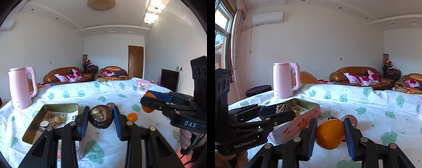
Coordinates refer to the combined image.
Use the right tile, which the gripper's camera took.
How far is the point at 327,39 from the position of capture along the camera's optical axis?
8.681 feet

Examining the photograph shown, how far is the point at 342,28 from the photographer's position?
277.3cm

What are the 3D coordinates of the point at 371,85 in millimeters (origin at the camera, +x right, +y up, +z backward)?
(1376, -23, -2319)

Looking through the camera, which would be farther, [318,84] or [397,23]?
[397,23]

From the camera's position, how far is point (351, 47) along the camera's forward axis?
9.787 ft

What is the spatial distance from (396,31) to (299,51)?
4146 mm

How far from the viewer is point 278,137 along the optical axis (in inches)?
8.16

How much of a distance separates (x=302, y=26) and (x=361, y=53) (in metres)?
2.155

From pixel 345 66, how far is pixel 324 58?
77.7 cm

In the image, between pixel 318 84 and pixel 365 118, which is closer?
pixel 365 118

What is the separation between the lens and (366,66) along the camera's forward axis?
3.094 metres

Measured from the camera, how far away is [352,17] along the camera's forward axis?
111.76 inches

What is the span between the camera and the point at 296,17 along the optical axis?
87.25 inches

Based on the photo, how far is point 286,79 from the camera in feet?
1.890

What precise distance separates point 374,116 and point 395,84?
3.217 m

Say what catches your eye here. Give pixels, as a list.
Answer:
- reddish round fruit (351,119)

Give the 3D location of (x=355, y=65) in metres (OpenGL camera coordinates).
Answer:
(1.200, 0.660, -3.112)

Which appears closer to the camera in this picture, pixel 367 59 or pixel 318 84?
pixel 318 84
